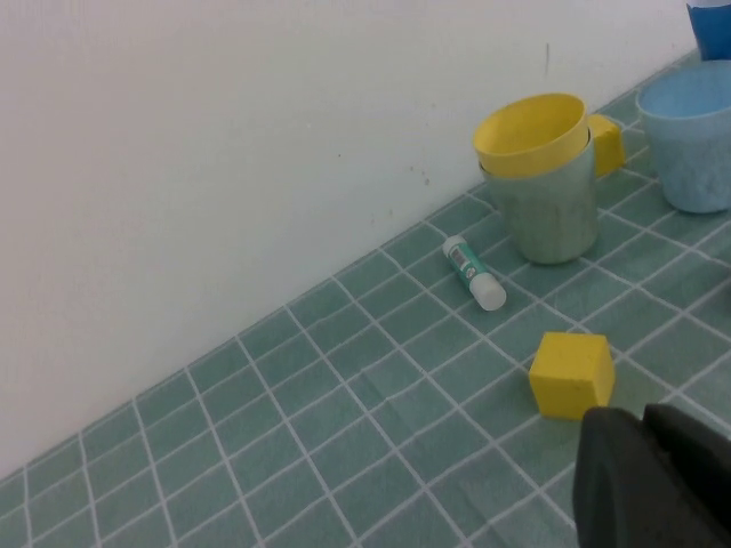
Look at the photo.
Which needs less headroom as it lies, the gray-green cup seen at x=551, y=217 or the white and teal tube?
Of the gray-green cup seen at x=551, y=217 and the white and teal tube, the white and teal tube is less tall.
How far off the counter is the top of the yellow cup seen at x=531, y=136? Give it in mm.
Measured up from the counter, the highest point of the yellow cup seen at x=531, y=136 is at 108 mm.
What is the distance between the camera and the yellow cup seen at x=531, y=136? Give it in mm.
The range from the camera to the yellow cup seen at x=531, y=136 is 522 mm.
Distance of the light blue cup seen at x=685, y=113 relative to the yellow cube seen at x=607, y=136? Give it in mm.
The yellow cube seen at x=607, y=136 and the light blue cup seen at x=685, y=113 sit about 66 mm from each other.
